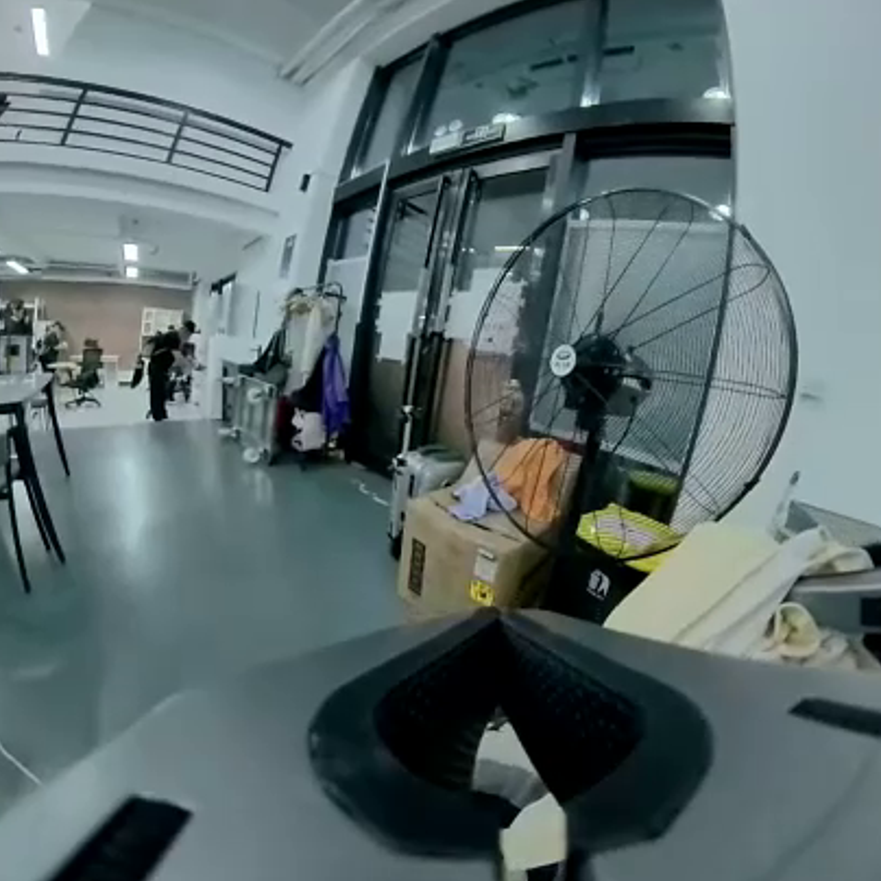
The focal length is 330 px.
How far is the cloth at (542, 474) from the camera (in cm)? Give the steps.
Real size ≈ 28.7 cm
Opposite edges: (515, 497), (566, 455)
Size in the image = sqrt((566 - 515)^2 + (497 - 455)^2) = 66 px
Distance from the camera = focal length * real size / size in the image = 330 * 28.7 / 66 = 143.5 cm
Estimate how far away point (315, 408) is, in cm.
250.0
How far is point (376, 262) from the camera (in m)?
2.50
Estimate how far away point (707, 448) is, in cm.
114.4
